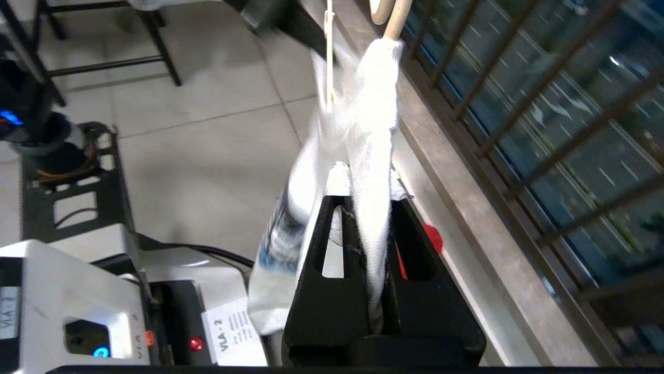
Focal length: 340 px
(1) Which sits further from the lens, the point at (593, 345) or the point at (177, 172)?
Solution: the point at (177, 172)
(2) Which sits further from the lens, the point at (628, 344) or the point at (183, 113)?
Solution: the point at (183, 113)
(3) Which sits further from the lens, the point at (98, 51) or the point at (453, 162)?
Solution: the point at (98, 51)
